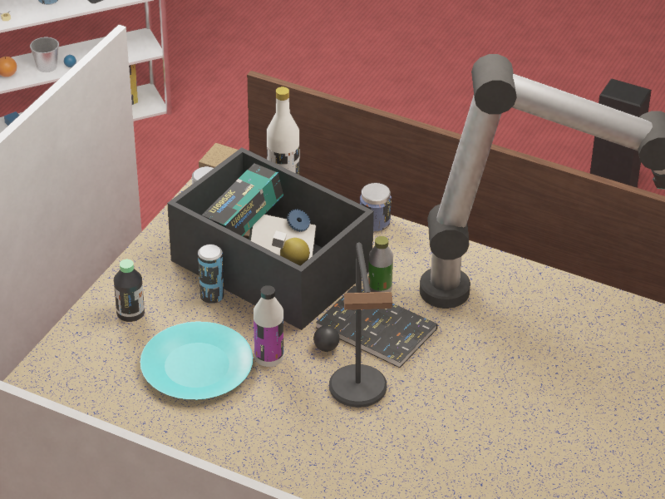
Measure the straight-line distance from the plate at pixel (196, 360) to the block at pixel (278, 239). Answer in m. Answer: 0.33
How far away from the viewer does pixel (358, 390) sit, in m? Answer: 3.86
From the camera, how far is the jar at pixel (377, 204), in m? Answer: 4.23
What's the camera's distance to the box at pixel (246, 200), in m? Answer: 4.09
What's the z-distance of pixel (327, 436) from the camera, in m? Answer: 3.78
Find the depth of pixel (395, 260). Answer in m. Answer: 4.21
